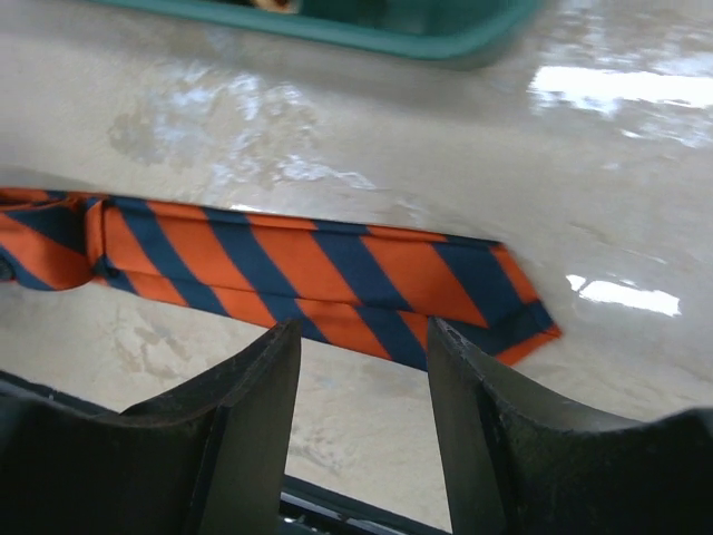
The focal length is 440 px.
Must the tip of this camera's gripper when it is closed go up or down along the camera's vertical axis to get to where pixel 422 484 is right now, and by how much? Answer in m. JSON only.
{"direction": "down", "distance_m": 0.096}

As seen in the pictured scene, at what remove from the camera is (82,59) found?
0.232 metres

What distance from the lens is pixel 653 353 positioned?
181 millimetres

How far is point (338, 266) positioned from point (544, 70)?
118 millimetres

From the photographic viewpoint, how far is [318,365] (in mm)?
236

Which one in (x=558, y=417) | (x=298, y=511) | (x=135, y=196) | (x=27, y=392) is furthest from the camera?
(x=27, y=392)

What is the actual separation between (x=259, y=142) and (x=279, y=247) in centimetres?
5.2

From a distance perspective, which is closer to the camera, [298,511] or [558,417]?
[558,417]

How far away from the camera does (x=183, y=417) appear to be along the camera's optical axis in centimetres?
6.5

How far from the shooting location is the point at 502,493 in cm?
6.6

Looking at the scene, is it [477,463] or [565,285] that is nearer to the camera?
[477,463]

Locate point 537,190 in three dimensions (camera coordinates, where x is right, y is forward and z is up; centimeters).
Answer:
(7.0, 17.8, 3.4)

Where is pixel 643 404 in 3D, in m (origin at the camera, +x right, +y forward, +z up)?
(0.120, 0.187, -0.056)

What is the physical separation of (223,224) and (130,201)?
0.061 metres

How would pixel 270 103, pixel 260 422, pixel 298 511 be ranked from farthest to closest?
pixel 298 511 > pixel 270 103 > pixel 260 422

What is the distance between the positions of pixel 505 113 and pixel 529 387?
0.404 feet

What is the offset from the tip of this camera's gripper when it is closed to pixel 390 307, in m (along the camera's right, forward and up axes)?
(0.013, 0.053, 0.003)

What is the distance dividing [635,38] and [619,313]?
0.343 feet

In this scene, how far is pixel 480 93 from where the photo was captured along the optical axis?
0.175 meters

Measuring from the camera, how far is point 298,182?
0.693ft

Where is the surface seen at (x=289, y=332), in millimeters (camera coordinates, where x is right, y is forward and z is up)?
(-22, 128, -17)

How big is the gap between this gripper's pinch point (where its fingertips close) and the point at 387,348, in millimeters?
68

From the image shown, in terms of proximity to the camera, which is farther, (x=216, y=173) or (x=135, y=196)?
(x=135, y=196)

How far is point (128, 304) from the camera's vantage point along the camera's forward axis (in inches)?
10.61

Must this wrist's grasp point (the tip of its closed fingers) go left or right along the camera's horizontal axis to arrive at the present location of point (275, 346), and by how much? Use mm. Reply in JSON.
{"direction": "left", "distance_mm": 22}

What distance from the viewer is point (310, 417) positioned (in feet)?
0.813

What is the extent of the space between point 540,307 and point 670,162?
0.072 meters
